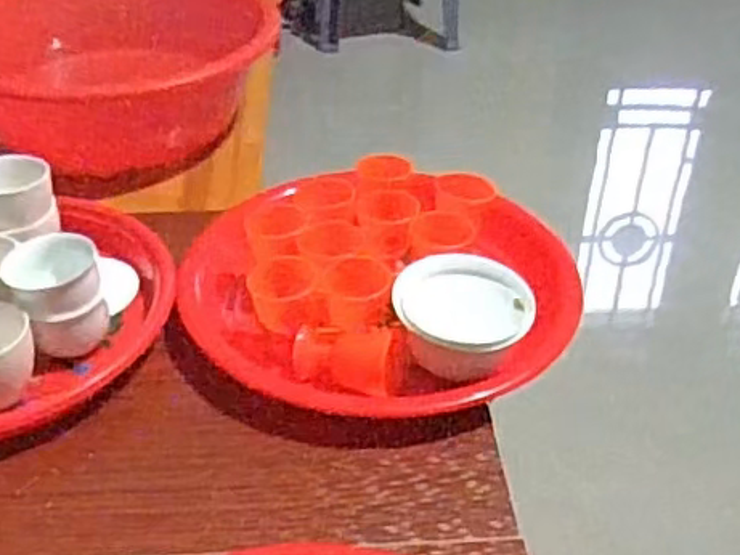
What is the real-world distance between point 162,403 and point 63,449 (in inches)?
2.48

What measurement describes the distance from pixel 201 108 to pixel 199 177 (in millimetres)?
100

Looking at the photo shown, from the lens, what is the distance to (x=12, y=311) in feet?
1.74

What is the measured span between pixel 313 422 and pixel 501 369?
117 millimetres

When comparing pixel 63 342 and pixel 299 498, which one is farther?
pixel 63 342

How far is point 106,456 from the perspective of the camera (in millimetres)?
529

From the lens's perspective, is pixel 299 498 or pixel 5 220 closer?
pixel 299 498

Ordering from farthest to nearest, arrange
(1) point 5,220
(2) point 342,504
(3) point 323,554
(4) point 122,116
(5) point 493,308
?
(4) point 122,116 → (1) point 5,220 → (5) point 493,308 → (2) point 342,504 → (3) point 323,554

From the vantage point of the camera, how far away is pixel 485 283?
0.55 metres

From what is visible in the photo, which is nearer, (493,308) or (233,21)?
(493,308)

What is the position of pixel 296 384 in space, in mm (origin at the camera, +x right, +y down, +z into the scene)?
(-43, 63, 536)

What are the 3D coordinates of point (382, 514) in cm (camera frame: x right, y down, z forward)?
(0.7, 12.5, 48.2)

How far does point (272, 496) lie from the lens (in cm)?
49.4

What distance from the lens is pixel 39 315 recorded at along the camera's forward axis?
0.54m

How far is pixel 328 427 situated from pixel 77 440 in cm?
14.7

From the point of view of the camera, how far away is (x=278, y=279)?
1.875 feet

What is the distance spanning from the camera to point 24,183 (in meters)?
0.61

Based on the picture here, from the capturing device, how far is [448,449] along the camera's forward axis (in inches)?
20.39

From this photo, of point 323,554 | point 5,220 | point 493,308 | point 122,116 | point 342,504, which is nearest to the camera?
point 323,554

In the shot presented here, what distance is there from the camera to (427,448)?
0.52 metres

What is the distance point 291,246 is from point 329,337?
0.08 m

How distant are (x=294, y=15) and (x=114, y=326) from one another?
1813 mm

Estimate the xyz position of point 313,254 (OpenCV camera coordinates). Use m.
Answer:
(-0.036, -0.015, 0.584)
